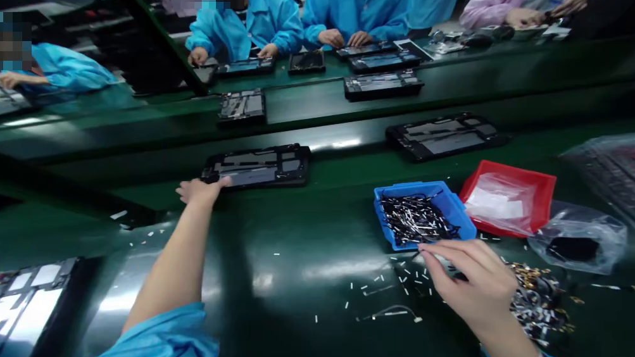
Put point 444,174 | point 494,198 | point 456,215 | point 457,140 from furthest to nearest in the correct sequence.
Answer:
1. point 457,140
2. point 444,174
3. point 494,198
4. point 456,215

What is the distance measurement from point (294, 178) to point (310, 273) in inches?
9.74

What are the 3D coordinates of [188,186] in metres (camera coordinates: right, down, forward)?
(-0.271, 0.024, 0.419)

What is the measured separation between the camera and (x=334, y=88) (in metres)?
0.773

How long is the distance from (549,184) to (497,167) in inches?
2.95

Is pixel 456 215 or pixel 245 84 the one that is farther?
pixel 245 84

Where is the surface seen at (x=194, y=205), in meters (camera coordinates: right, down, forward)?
(-0.213, 0.064, 0.341)

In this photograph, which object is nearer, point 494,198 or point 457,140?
point 494,198

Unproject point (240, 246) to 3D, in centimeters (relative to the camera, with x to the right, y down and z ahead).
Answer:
(-14.5, 17.1, 35.8)

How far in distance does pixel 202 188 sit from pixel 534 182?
59.9 centimetres

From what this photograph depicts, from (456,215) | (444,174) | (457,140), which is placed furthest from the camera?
(457,140)

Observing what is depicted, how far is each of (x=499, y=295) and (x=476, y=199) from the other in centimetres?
25.3

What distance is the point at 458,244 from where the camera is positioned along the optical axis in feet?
0.660

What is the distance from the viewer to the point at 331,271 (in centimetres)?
30.4

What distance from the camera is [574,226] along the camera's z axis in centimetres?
26.1

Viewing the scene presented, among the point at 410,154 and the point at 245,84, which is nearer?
the point at 410,154

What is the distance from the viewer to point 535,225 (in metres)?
0.270

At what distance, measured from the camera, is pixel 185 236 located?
285 millimetres

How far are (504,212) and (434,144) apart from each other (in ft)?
0.760

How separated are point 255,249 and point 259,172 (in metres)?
0.227

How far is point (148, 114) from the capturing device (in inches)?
33.17

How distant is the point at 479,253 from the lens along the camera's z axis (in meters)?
0.187

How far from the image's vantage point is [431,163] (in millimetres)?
436
